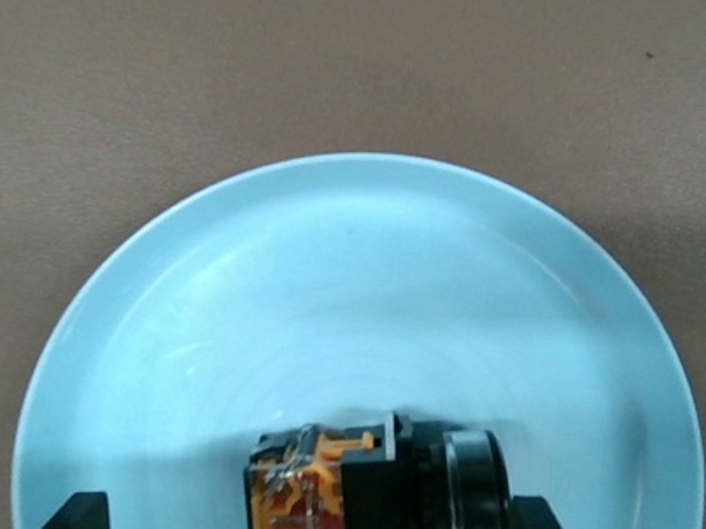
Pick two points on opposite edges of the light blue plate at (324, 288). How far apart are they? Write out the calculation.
Actual span ~ 18.0 cm
Opposite edges: (21, 422), (696, 422)
Span in pixels = 696 - 21 = 675 px
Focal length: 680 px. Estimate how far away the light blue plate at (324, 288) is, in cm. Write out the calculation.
Depth = focal length * actual span / span in pixels = 680 * 18.0 / 675 = 18.1 cm
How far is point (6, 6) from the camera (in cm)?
18.8
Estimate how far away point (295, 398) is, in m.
0.19
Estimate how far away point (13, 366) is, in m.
0.20
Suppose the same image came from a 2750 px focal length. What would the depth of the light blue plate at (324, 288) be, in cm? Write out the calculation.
Depth = focal length * actual span / span in pixels = 2750 * 18.0 / 675 = 73.3 cm
